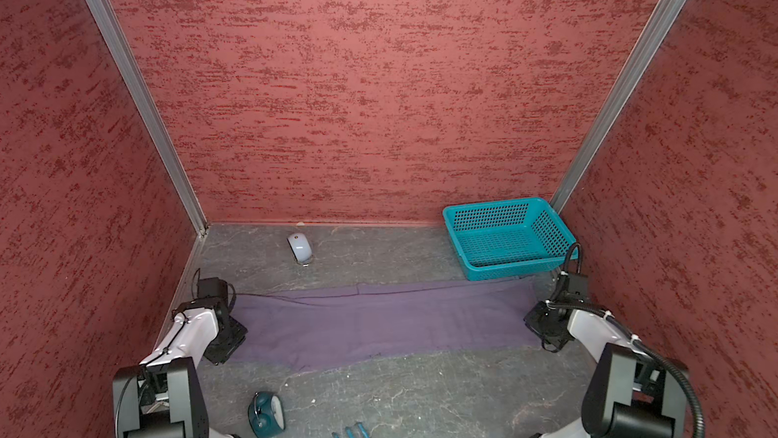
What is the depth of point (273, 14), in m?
0.773
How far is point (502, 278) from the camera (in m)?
1.083
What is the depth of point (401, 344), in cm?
94.5
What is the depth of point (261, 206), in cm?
122.7
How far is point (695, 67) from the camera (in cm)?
72.3
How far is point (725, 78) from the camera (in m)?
0.664
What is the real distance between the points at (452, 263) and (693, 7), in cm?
76.6
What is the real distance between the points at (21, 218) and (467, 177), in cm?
106.0
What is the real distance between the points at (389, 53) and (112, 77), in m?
0.645
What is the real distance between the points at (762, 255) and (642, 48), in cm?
52.4
